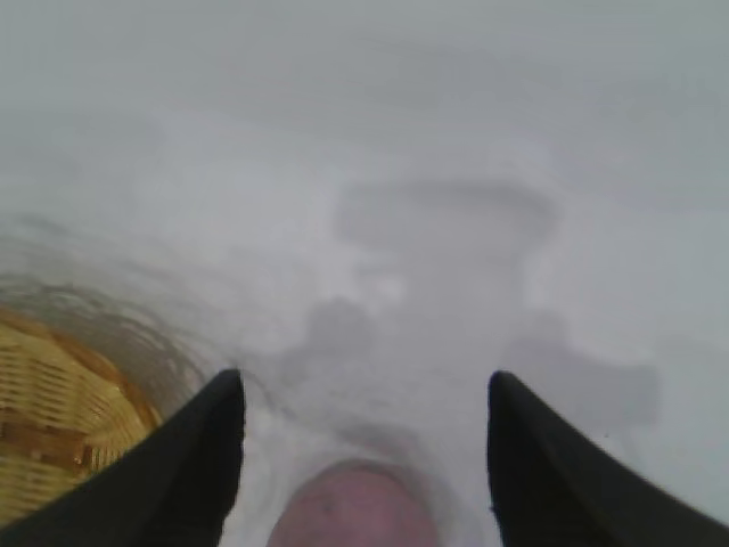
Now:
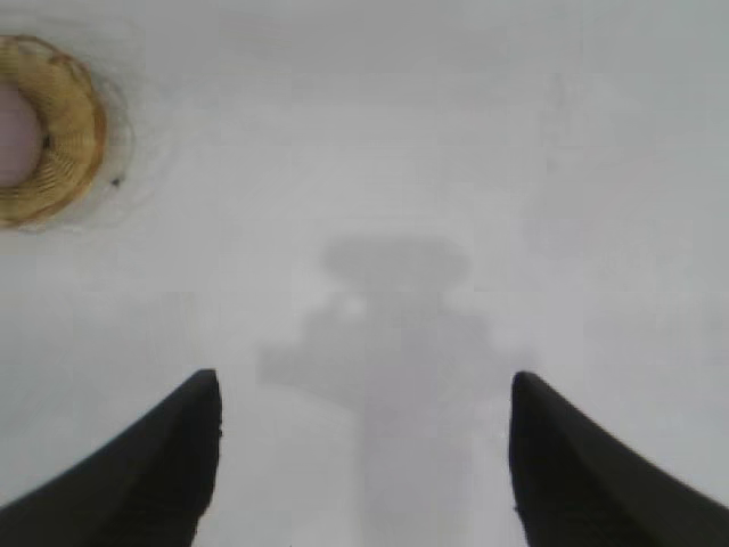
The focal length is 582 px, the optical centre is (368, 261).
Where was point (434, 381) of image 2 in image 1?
out of view
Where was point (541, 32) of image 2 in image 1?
out of view
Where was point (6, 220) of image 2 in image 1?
out of view
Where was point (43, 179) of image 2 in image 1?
out of view
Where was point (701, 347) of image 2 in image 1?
out of view
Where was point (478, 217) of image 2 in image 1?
out of view
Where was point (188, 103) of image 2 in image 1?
[297, 465]
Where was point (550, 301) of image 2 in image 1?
out of view
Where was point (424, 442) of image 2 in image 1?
out of view
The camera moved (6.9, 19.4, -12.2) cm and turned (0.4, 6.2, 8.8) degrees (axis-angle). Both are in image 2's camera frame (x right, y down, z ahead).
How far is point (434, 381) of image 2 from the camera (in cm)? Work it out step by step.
Match in image 1: out of view, so can't triangulate
Estimated depth ~ 35.9 cm
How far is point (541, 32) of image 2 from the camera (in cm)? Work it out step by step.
Match in image 1: out of view, so can't triangulate
Estimated depth ~ 36.2 cm
